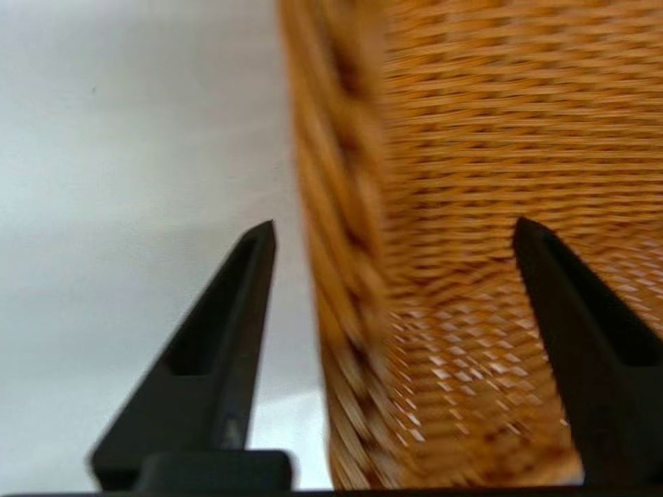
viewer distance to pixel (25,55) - 125 mm
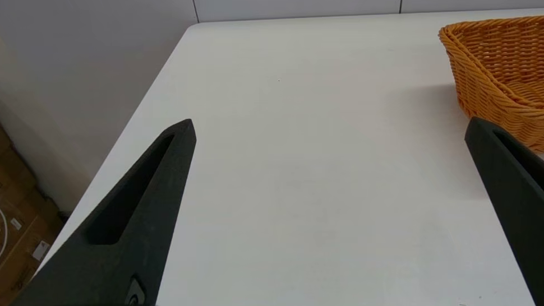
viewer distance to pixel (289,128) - 448 mm
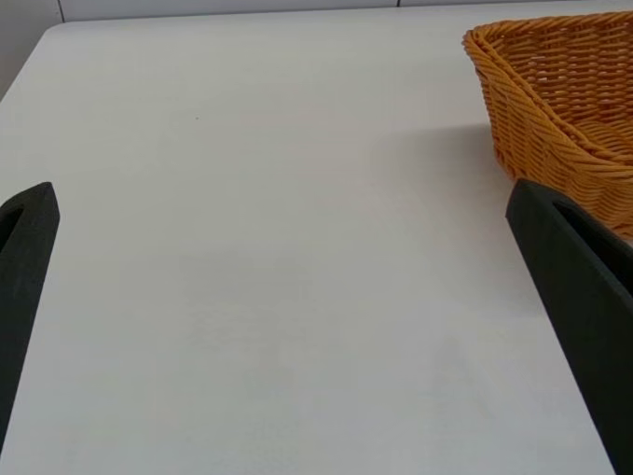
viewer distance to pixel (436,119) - 535 mm
